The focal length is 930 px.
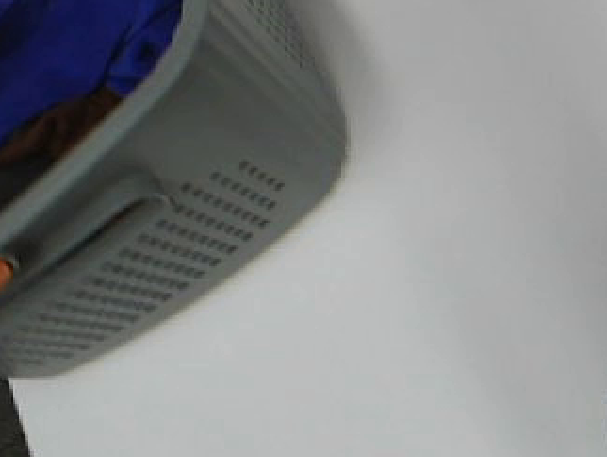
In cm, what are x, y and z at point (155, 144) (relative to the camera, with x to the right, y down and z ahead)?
(-5.3, -3.0, 33.2)

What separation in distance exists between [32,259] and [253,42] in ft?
0.388

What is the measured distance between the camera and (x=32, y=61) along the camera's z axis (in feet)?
1.632

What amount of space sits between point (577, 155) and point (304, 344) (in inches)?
6.26

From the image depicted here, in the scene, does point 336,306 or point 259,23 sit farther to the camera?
point 336,306

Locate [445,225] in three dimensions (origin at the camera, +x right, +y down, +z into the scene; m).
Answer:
(0.068, -0.002, 0.456)

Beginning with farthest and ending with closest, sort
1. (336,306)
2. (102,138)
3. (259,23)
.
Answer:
1. (336,306)
2. (259,23)
3. (102,138)

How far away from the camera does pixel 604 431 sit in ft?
1.358

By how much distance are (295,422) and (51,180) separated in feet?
0.677

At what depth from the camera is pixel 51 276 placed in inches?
14.59

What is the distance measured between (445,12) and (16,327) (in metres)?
0.262

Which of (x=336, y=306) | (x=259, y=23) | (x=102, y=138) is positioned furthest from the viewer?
(x=336, y=306)

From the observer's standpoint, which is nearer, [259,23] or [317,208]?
[259,23]

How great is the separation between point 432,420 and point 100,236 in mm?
179

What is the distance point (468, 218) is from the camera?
45.2cm

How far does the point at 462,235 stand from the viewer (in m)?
0.452

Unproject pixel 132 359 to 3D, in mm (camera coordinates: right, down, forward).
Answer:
(-91, 69, 504)

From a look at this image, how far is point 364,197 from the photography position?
0.474 meters

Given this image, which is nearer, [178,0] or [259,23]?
[259,23]

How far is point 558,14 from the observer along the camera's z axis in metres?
0.457

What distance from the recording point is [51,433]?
1.686 feet

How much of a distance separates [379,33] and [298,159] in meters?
0.108

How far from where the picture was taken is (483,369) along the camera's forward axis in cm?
43.7
